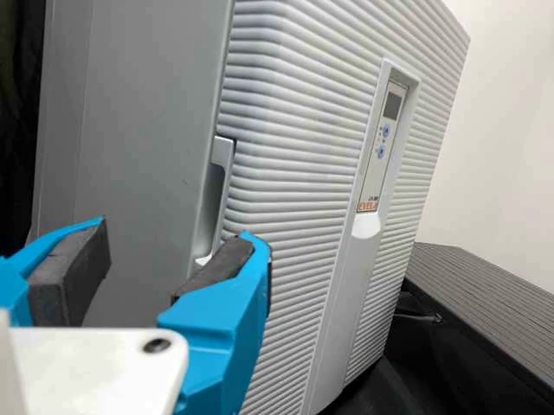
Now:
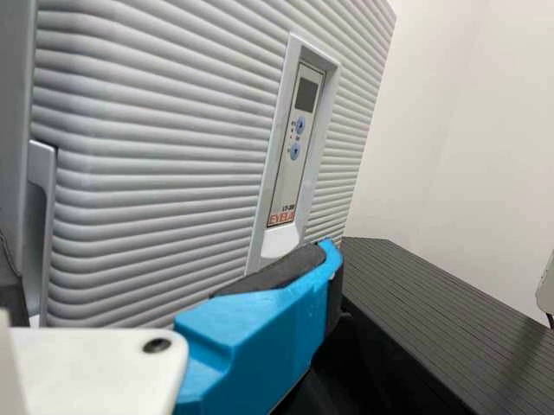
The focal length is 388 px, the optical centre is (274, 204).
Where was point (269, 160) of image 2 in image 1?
[362, 156]
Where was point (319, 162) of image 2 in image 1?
[400, 162]
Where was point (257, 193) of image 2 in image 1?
[352, 182]
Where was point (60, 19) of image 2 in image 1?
[243, 57]
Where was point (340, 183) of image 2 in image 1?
[417, 183]
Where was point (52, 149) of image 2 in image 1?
[232, 141]
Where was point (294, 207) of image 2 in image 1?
[378, 198]
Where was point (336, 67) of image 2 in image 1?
[417, 83]
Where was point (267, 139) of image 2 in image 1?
[362, 139]
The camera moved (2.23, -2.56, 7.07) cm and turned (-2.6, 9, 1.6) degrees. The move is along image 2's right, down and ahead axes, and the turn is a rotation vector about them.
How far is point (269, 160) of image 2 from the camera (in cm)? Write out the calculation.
In image 1: (362, 156)
Lens distortion: small
Without the rotation = (362, 156) rotated by (2.6, -9, -1.6) degrees = (298, 138)
Parallax in x = 298 - 269 = 29 px
Pixels from centre = 298 - 274 = 24 px
Depth = (focal length * move right - pixels from centre * move ahead) / parallax = (388 * 2.23 - 24 * 7.07) / 29 = (865.24 - 169.68) / 29 = 695.56 / 29 = 24.0 cm
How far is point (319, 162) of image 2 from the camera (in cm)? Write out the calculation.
In image 1: (400, 162)
Lens distortion: small
Without the rotation = (400, 162) rotated by (2.6, -9, -1.6) degrees = (335, 143)
Parallax in y = 143 - 162 = -19 px
Pixels from centre = 143 - 204 = -61 px
Depth = (focal length * move down - pixels from centre * move ahead) / parallax = (388 * (-2.56) - (-61) * 7.07) / (-19) = (-993.28 - (-431.27)) / (-19) = -562.01 / (-19) = 29.6 cm
